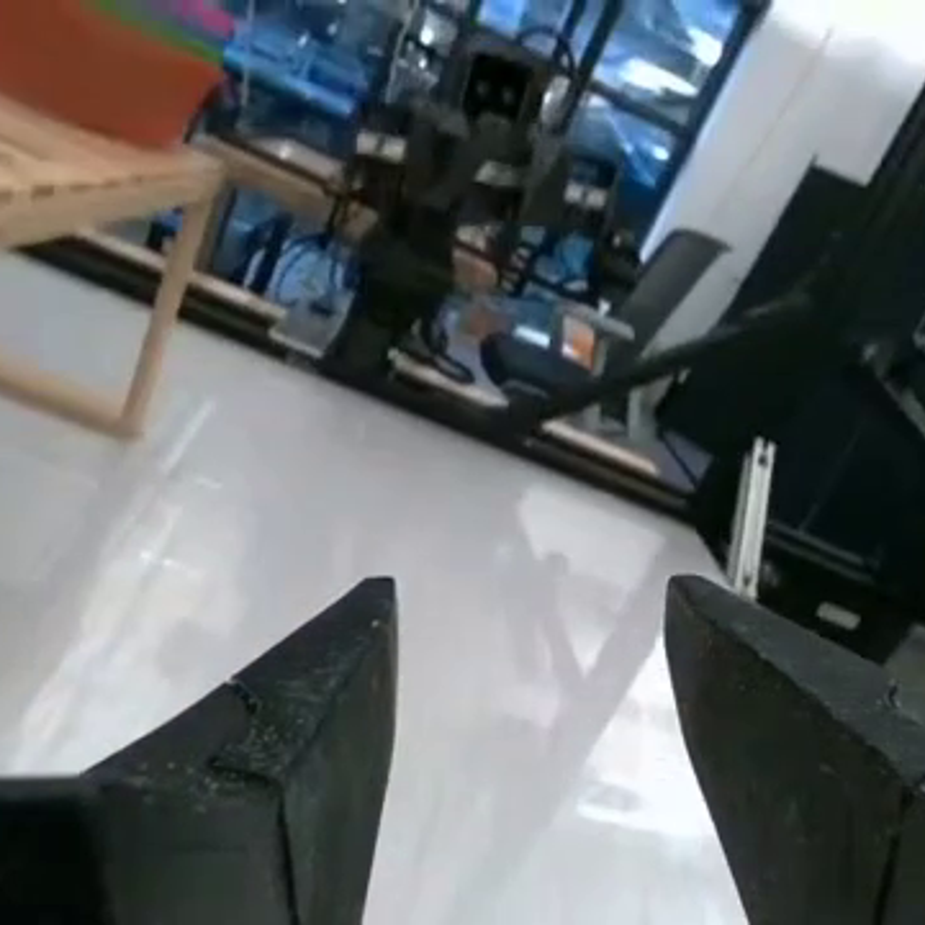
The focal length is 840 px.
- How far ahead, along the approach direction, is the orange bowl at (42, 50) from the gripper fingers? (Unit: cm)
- 29.2 centimetres.
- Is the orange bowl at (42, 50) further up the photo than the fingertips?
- Yes.
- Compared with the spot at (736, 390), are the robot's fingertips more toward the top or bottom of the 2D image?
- The robot's fingertips are nearer the bottom of the 2D image than the spot at (736, 390).
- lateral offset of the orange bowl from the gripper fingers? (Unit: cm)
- For the orange bowl: 18.8 centimetres left.
